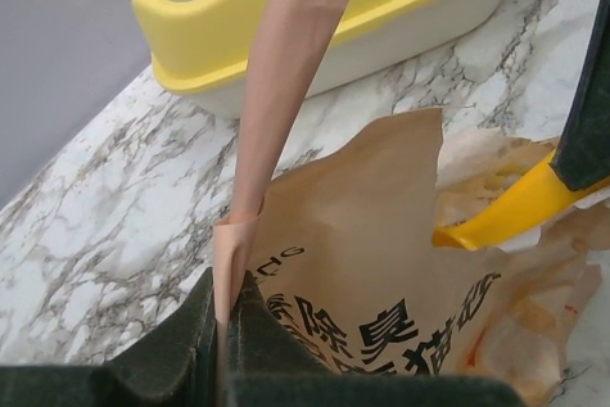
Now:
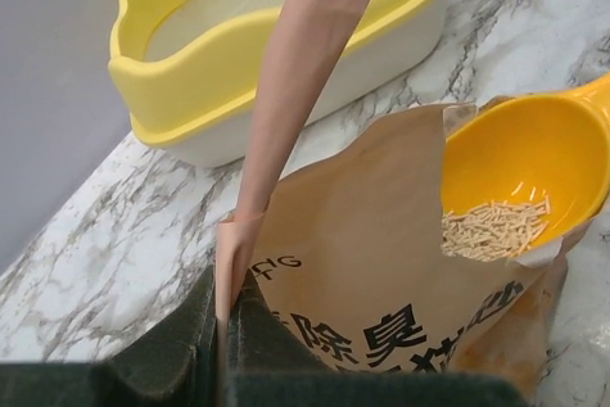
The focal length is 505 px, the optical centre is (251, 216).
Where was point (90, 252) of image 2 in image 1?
[100, 192]
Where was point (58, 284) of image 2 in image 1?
[65, 221]
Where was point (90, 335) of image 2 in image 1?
[95, 279]
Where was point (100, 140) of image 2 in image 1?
[117, 71]
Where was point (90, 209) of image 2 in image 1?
[102, 146]
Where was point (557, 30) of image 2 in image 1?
out of view
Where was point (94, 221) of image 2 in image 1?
[105, 159]
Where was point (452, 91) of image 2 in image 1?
[504, 68]
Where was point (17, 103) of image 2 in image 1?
[31, 25]
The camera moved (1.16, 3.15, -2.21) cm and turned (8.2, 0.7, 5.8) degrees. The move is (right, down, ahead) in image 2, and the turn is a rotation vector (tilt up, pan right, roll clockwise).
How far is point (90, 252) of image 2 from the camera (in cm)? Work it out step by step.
Match in image 1: (100, 192)
Lens distortion: small
With the camera's turn undone = (100, 192) rotated by (-8.2, -0.7, -5.8) degrees = (94, 280)
Parallax in y = 280 − 252 = 28 px
Pixels from centre = 280 − 216 = 64 px
Depth = (focal length × move down − pixels from centre × move ahead) ÷ parallax = (505 × 3.15 − 64 × (-2.21)) ÷ 28 = (1590.75 − (-141.44)) ÷ 28 = 1732.19 ÷ 28 = 61.9 cm
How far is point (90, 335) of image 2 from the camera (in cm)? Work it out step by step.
Match in image 1: (95, 279)
Lens distortion: small
With the camera's turn undone = (95, 279) rotated by (-8.2, -0.7, -5.8) degrees = (94, 371)
Parallax in y = 371 − 335 = 36 px
Pixels from centre = 371 − 216 = 155 px
Depth = (focal length × move down − pixels from centre × move ahead) ÷ parallax = (505 × 3.15 − 155 × (-2.21)) ÷ 36 = (1590.75 − (-342.55)) ÷ 36 = 1933.3 ÷ 36 = 53.7 cm
